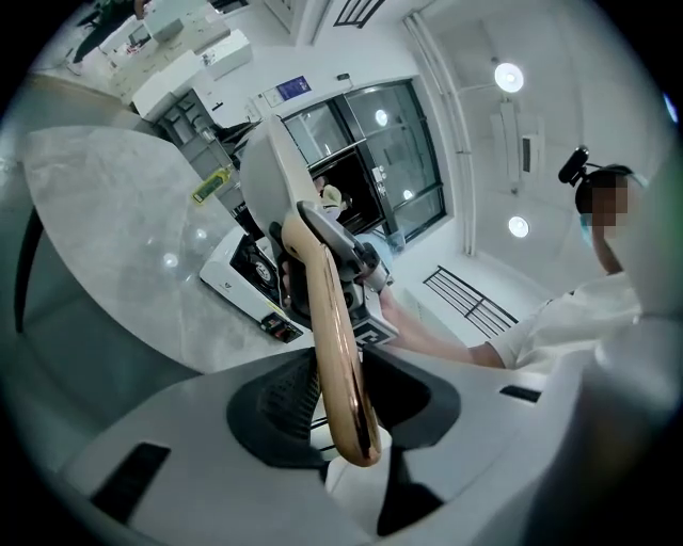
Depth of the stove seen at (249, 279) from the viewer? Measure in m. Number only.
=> 0.368
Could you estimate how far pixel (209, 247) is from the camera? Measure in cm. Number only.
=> 39.5
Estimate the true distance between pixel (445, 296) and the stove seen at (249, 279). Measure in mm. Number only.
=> 4373
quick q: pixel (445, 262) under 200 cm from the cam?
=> no
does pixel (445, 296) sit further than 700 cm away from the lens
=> no
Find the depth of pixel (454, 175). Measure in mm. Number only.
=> 3092
